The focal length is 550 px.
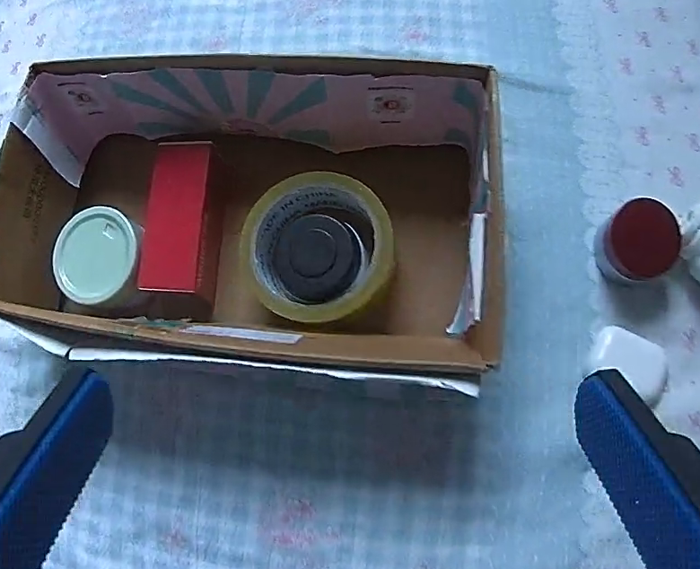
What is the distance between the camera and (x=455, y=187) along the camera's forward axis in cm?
36.5

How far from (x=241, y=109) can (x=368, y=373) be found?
198mm

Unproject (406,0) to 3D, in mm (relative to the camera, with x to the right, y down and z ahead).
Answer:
(46, -226, 399)

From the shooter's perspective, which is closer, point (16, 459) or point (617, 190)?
point (16, 459)

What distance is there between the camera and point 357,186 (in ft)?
1.094

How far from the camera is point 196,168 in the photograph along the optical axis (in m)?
0.349

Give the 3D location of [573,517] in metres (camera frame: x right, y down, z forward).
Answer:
(0.144, 0.155, 0.316)

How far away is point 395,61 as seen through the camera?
11.27 inches

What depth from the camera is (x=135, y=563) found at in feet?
1.092

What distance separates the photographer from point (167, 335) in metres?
0.271

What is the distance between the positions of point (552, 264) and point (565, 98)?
0.418ft

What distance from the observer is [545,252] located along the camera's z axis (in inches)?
14.08

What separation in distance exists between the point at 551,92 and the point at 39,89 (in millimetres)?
373

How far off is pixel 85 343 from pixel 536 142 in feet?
1.065

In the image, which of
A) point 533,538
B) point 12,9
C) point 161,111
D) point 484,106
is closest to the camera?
point 484,106

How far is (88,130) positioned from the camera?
378mm

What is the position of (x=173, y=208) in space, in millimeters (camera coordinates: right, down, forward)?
(-115, -48, 345)

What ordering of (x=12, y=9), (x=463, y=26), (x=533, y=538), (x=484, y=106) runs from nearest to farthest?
(x=484, y=106) → (x=533, y=538) → (x=463, y=26) → (x=12, y=9)

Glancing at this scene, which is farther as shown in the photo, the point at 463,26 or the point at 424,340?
the point at 463,26

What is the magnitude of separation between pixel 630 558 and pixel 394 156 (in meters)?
0.325

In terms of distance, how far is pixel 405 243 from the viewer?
0.362m

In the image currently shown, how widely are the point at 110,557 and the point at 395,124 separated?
14.23 inches

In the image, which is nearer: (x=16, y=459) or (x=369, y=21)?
(x=16, y=459)
